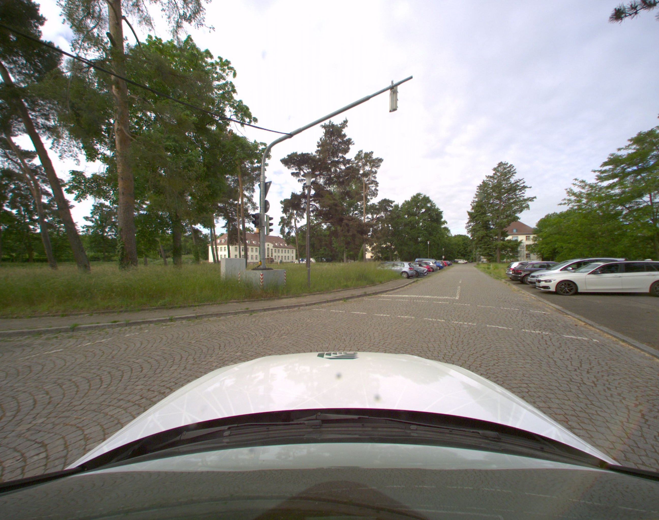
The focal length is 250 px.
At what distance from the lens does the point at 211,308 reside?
8058mm

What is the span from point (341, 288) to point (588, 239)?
67.4 feet

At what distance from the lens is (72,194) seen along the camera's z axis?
53.1 feet

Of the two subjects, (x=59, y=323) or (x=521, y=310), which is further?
(x=521, y=310)

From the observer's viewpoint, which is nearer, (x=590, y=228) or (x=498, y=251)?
(x=590, y=228)

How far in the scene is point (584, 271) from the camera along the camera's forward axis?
10.7 metres

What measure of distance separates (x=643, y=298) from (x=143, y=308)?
17531mm

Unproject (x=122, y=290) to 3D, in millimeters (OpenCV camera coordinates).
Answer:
(-6830, 1032, 7946)

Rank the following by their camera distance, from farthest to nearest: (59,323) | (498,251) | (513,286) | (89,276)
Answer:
(498,251) → (513,286) → (89,276) → (59,323)

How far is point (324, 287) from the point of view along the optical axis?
11.6m

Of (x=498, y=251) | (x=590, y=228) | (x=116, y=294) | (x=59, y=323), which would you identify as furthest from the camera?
(x=498, y=251)

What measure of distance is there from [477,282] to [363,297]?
1047 cm

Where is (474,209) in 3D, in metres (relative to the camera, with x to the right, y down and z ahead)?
(43.22, -15.06, 75.89)

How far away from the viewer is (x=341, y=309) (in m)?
8.14

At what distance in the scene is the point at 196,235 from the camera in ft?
187

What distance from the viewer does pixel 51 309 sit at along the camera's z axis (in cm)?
702

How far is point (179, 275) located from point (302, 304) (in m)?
5.56

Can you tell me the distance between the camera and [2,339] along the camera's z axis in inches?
211

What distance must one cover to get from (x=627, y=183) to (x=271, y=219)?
72.2 feet

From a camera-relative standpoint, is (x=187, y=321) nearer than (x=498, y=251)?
Yes

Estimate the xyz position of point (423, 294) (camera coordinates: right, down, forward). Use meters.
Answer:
(4.05, 1.62, 11.12)

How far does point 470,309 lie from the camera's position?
25.3 ft

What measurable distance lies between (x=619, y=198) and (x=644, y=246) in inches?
176
